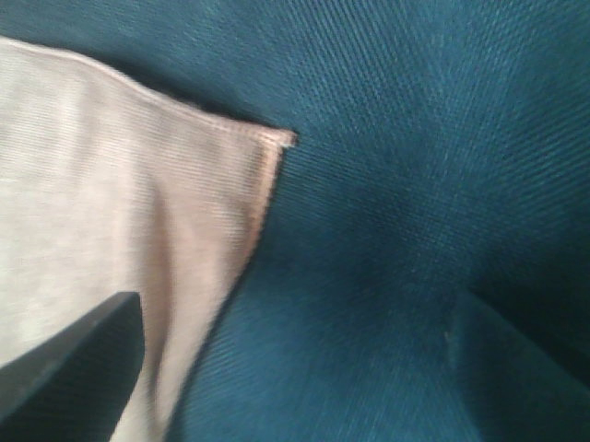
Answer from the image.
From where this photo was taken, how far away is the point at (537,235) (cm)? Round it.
It's about 12 centimeters away.
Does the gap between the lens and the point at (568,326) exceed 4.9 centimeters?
Yes
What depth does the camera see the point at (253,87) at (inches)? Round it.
5 inches or so.
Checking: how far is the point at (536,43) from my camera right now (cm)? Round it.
11 centimeters, roughly.
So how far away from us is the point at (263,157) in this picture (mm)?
Somewhere near 140 millimeters.
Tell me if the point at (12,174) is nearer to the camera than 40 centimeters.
Yes
